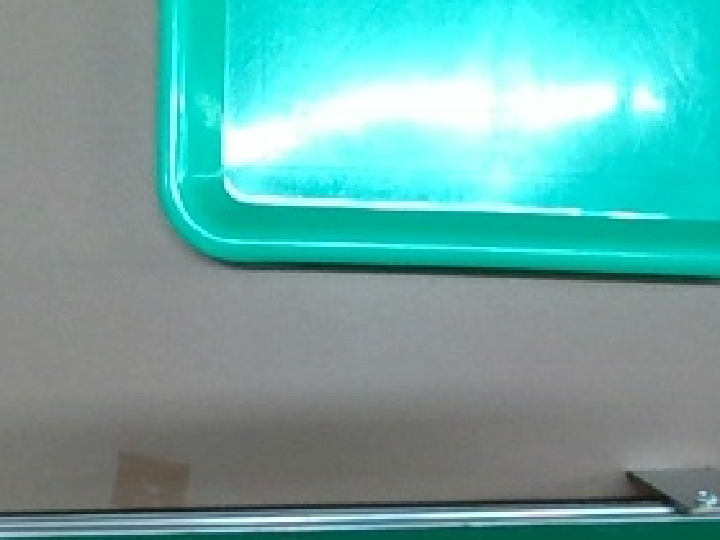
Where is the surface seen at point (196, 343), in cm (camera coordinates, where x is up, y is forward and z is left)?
(-2.9, 39.2, 6.4)

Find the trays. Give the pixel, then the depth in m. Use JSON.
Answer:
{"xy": [505, 19], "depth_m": 0.389}

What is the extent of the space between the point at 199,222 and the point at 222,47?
2.74 inches

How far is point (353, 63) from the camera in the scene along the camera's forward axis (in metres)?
0.39

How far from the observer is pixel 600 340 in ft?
1.28

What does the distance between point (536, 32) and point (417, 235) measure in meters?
0.09

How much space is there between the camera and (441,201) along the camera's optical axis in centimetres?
38.9

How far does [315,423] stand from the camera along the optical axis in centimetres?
39.1

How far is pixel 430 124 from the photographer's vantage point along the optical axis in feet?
1.28

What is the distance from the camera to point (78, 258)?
39.2 cm

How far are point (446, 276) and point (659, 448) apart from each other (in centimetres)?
10.9

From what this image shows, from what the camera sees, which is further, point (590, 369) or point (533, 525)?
point (590, 369)

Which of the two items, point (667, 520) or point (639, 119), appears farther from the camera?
point (639, 119)

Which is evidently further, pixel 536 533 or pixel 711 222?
pixel 711 222

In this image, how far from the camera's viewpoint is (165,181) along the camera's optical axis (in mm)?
367

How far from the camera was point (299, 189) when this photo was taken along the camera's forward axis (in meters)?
0.39

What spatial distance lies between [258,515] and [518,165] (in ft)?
0.54

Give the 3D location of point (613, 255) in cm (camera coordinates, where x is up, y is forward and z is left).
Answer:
(0.4, 36.4, -9.1)
